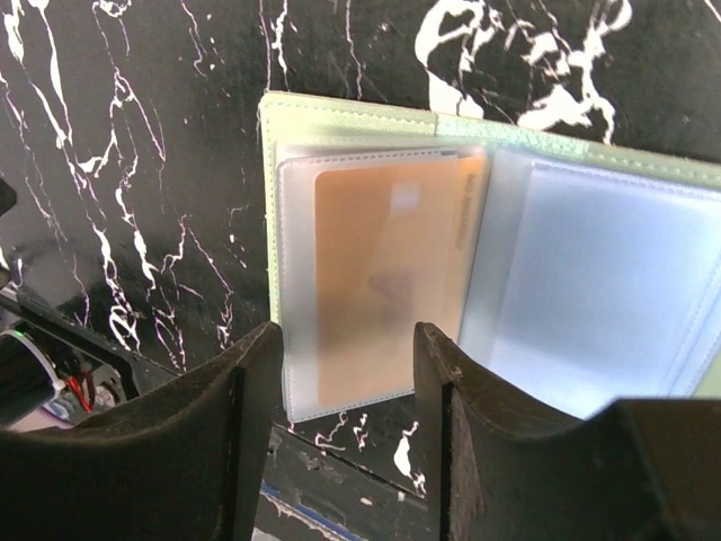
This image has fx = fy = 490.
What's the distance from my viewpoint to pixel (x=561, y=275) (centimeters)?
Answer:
About 14.1 centimeters.
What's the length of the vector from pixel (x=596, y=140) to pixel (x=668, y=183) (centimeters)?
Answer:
About 2.1 centimeters.
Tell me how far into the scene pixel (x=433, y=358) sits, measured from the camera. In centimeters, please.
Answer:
About 10.8 centimeters.
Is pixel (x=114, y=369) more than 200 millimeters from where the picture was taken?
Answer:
Yes.
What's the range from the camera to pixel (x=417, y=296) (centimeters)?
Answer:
About 15.1 centimeters.
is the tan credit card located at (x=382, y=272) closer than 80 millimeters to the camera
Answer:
No.
